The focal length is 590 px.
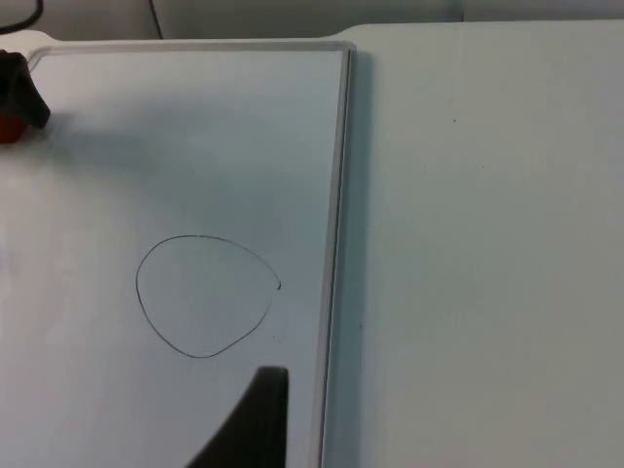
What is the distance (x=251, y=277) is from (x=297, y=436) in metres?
0.14

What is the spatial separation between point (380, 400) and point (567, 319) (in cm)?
15.0

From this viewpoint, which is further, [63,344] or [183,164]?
[183,164]

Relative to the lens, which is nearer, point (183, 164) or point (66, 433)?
point (66, 433)

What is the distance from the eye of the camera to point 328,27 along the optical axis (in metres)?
0.78

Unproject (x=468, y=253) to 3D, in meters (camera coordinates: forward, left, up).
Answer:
(0.477, -0.126, -0.002)

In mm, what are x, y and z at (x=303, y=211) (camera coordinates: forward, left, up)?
(518, 7, 35)

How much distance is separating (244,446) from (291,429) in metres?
0.32

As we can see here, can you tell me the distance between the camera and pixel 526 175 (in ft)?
1.74

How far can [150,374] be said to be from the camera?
1.393ft

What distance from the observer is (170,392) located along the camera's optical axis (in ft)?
1.36

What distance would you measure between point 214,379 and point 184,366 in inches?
1.00

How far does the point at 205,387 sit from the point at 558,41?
0.54 metres

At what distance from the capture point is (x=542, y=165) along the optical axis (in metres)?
0.54

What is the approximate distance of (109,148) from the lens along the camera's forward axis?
1.947ft

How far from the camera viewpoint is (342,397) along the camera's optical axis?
40.5 centimetres

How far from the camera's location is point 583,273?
0.46 m

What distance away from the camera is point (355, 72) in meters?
0.65

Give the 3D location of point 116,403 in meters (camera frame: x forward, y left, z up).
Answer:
(0.413, 0.134, -0.105)

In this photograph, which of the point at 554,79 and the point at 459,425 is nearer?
the point at 459,425

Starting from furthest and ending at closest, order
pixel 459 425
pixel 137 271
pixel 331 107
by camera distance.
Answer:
pixel 331 107 → pixel 137 271 → pixel 459 425

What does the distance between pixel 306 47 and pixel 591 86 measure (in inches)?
12.12

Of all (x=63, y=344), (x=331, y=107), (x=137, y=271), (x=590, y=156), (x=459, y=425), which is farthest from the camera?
(x=331, y=107)
